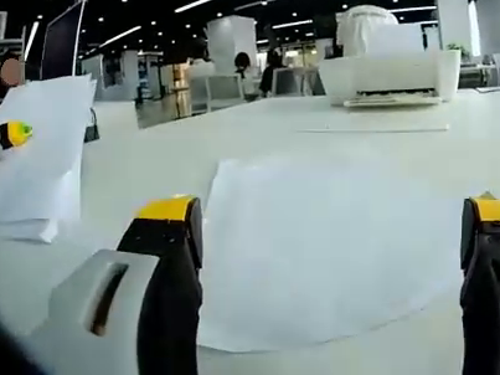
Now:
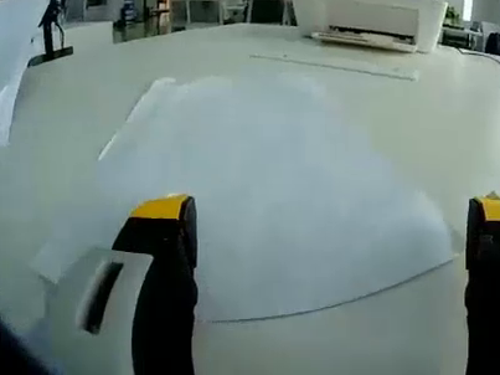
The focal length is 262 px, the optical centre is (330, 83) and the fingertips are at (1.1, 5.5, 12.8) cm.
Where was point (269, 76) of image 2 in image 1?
[321, 148]
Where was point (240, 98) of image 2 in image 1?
[308, 171]
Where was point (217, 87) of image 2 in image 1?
[282, 164]
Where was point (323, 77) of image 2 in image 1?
[369, 142]
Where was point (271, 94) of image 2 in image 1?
[332, 165]
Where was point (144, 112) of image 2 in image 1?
[223, 194]
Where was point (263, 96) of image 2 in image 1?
[327, 166]
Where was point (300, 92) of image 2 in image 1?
[352, 158]
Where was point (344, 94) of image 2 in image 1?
[389, 155]
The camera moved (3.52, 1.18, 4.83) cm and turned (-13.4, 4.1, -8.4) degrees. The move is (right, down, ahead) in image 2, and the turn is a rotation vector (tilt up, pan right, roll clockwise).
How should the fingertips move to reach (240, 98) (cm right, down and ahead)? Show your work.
Match in image 1: (308, 171)
Lens distortion: small
Corrected for the turn = (308, 171) rotated by (13.4, -4.1, 8.4) degrees = (283, 102)
Shift in x = 283 - 240 = 43 px
Pixels from centre = 283 - 330 = -47 px
Depth = (focal length * move right - pixels from centre * move ahead) / shift = (262 * 3.52 - (-47) * 4.83) / 43 = (922.24 - (-227.01)) / 43 = 1149.25 / 43 = 26.7 cm
Right of the camera ≈ -9.6 cm
Down from the camera ≈ 1.6 cm
From the fingertips = (right, down, depth) - fingertips = (-9.6, 1.6, 26.7) - (1.1, 5.5, 12.8) = (-10.7, -3.9, 13.9) cm
Between the fingers? no
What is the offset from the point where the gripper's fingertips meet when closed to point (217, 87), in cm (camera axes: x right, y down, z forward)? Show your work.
Match in image 1: (282, 164)
Lens distortion: too large to triangulate
Depth ≈ 28.8 cm
Right of the camera ≈ -13.3 cm
Down from the camera ≈ 0.5 cm
From the fingertips = (right, down, depth) - fingertips = (-13.3, 0.5, 28.8) - (1.1, 5.5, 12.8) = (-14.4, -5.0, 16.0) cm
Between the fingers? no
